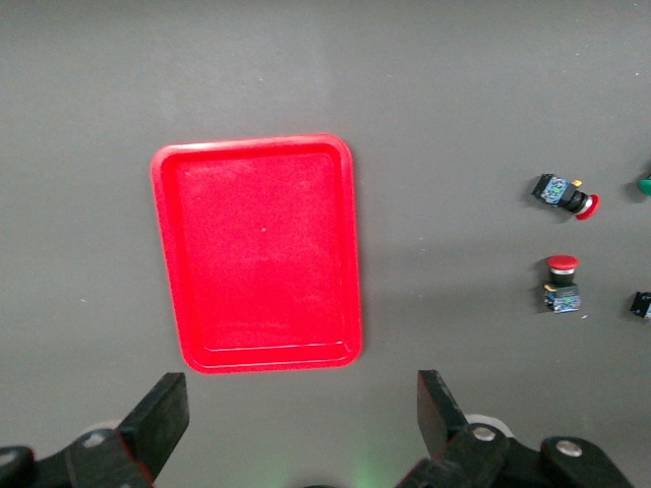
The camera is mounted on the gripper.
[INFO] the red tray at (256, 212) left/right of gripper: left
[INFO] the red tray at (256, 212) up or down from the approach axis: up
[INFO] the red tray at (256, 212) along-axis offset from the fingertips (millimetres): 398
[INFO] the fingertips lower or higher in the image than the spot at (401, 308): lower
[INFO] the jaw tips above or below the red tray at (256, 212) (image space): below
